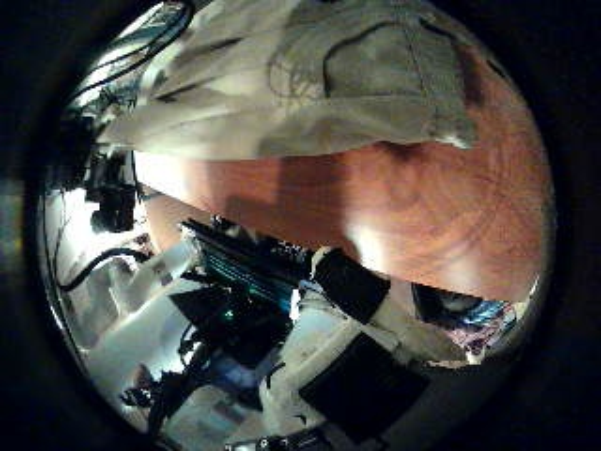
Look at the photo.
1. the depth at the spot at (x=271, y=305)? Measure in inches.
13.8 inches
2. how far away is the spot at (x=271, y=305) from the spot at (x=216, y=301)
Measure in inches.
9.4 inches
3. Distance of the spot at (x=404, y=177) from the lens? Measure in inches.
3.6 inches
